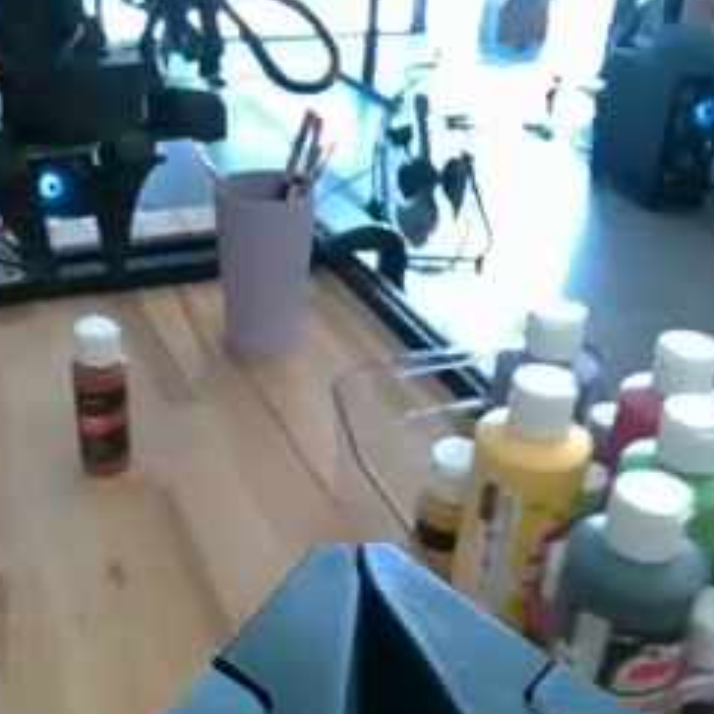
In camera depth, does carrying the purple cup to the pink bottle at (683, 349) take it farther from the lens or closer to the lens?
Closer.
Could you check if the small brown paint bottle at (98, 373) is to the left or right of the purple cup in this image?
Left.
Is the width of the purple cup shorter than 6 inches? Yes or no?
Yes.
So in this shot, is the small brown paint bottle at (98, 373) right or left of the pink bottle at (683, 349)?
Left.
